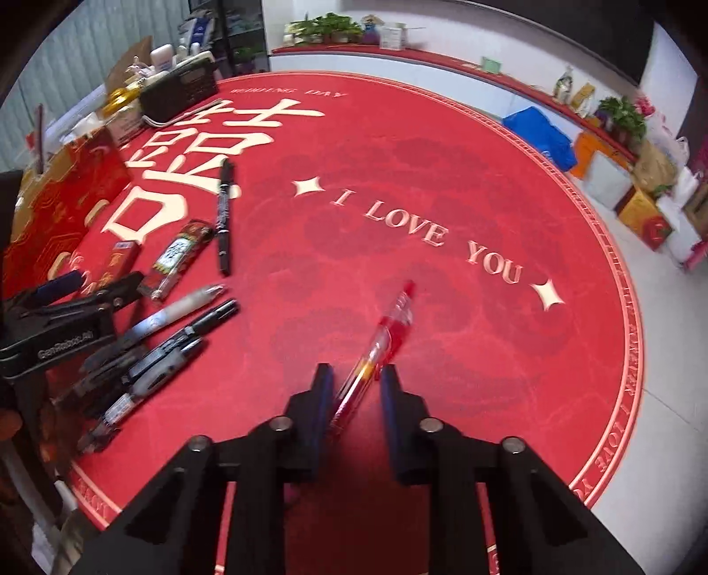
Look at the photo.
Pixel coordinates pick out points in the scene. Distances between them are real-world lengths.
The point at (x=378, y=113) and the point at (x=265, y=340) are 29.1 cm apart.
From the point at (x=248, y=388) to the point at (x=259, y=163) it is 19.7 cm.
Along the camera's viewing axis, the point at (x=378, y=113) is 27.2 cm out.
